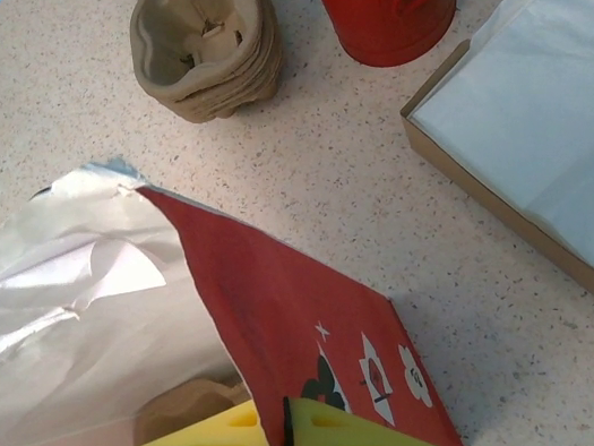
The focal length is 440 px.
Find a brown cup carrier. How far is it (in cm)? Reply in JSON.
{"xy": [203, 32], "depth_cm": 36.3}
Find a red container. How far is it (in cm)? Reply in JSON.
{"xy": [389, 18], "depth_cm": 28.8}
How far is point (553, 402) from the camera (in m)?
0.265
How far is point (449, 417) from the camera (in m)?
0.283
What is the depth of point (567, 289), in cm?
27.2
